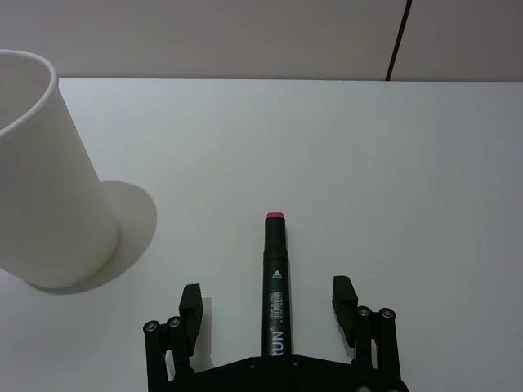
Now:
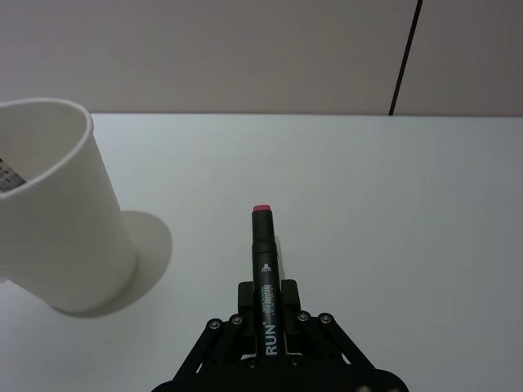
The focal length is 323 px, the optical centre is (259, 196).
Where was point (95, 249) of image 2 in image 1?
[69, 220]
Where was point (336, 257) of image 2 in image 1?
[330, 228]
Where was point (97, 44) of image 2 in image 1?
out of view
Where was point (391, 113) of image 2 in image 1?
[387, 78]
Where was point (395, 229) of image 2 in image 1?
[392, 199]
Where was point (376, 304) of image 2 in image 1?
[372, 276]
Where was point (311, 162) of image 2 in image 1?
[304, 130]
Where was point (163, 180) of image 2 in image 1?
[147, 148]
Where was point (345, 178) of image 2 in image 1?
[340, 146]
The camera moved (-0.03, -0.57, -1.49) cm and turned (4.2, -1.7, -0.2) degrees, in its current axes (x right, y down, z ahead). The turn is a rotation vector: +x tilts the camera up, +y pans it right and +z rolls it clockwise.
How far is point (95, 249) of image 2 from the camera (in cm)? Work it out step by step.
In image 1: (69, 220)
Lens distortion: small
With the camera's turn undone = (69, 220) rotated by (-4.2, 1.7, 0.2) degrees = (80, 243)
Disparity in x = 80 - 95 = -15 px
Pixels from centre = 80 - 259 = -179 px
Depth = (focal length * move right - pixels from centre * move ahead) / disparity = (323 * (-0.03) - (-179) * (-1.49)) / (-15) = (-9.69 - 266.71) / (-15) = -276.4 / (-15) = 18.4 cm
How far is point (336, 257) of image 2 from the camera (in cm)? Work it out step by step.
In image 1: (330, 228)
Lens distortion: small
With the camera's turn undone = (330, 228) rotated by (-4.2, 1.7, 0.2) degrees = (341, 253)
Disparity in x = 341 - 336 = 5 px, too small to triangulate
Depth: about 23.4 cm
